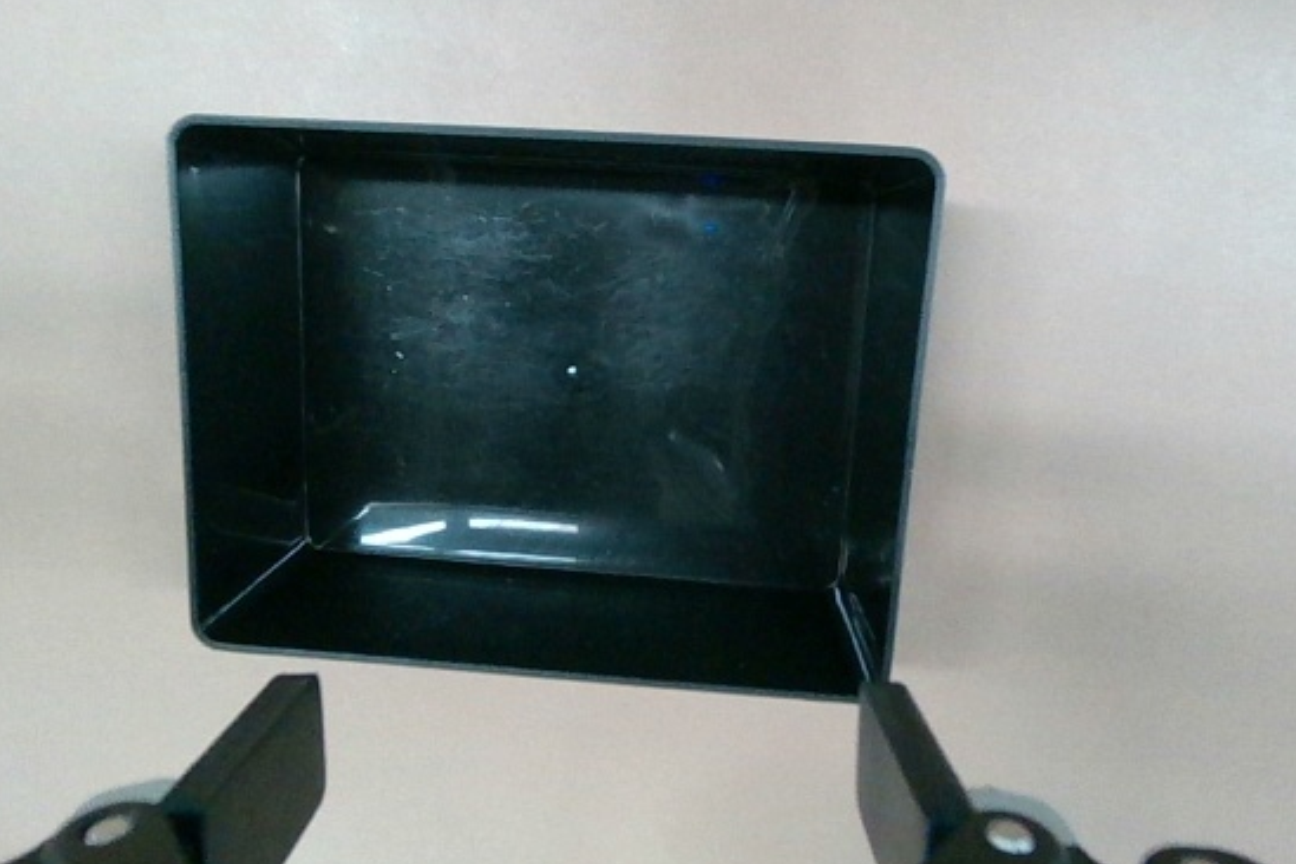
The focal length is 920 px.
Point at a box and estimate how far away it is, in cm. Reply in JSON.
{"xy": [546, 402], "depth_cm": 49.4}
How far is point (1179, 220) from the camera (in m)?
0.455
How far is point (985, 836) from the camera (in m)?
0.104
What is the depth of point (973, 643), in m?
0.500
